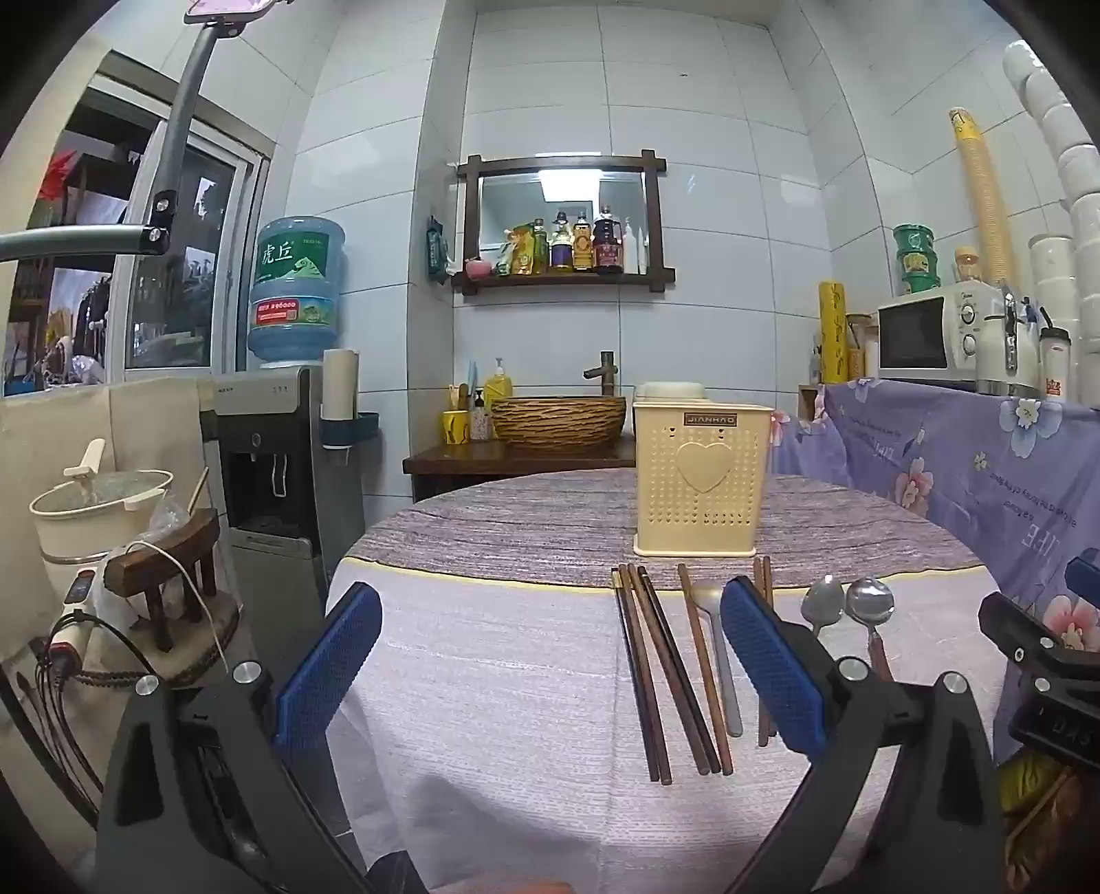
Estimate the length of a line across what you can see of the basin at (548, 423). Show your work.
Physical span: about 13.4 cm
Edge pixels: (558, 397), (560, 449)
Apparent span = sqrt((560 - 558)^2 + (449 - 397)^2) = 52 px
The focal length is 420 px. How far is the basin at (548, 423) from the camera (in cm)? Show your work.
Distance from the camera = focal length * physical span / apparent span = 420 * 13.4 / 52 = 108.2 cm
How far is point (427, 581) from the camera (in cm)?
37.0
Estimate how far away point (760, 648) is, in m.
0.081
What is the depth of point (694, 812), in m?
0.128
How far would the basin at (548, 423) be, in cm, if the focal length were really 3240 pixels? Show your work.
Distance from the camera = focal length * physical span / apparent span = 3240 * 13.4 / 52 = 834.9 cm
